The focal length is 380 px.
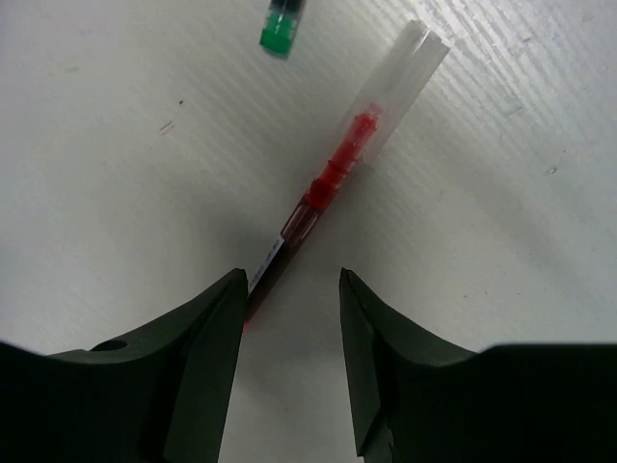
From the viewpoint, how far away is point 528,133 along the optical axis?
122mm

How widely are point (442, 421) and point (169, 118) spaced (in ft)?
0.44

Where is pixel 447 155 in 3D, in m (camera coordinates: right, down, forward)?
(0.048, -0.028, 0.129)

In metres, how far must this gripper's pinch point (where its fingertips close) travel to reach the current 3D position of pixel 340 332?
0.04

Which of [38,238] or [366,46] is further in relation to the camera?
[38,238]

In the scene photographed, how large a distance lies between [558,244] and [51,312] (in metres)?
0.23

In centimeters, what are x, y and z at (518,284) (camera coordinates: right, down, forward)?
(8.0, 1.8, 14.4)

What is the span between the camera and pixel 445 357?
0.227 feet

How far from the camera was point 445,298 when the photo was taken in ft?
0.50

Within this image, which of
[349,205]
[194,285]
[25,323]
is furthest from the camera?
[25,323]

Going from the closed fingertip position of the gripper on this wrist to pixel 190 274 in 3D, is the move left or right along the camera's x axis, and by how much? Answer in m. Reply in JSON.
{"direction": "left", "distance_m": 0.046}

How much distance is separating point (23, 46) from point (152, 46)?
2.02 inches

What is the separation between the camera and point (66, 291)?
0.18 m

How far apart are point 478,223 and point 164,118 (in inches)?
4.81

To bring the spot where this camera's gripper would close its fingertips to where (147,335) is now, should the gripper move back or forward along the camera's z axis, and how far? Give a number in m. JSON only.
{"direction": "back", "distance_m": 0.066}

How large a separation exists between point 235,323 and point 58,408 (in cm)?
8.4

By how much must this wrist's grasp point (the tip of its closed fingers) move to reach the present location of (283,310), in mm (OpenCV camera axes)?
(-5, 15, 17)

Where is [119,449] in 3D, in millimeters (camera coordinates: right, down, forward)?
(-29, 32, 57)

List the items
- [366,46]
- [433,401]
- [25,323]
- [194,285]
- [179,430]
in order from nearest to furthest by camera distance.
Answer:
1. [433,401]
2. [179,430]
3. [366,46]
4. [194,285]
5. [25,323]

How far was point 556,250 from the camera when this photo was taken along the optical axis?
136 mm

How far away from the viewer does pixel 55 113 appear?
0.15 meters

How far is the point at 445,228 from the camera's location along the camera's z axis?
14.0 centimetres

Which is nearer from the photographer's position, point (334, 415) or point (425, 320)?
point (425, 320)

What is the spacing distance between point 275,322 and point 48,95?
0.422 ft

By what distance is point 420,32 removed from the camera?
0.380 feet

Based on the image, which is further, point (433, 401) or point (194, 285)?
point (194, 285)

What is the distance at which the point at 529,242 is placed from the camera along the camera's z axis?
137 millimetres
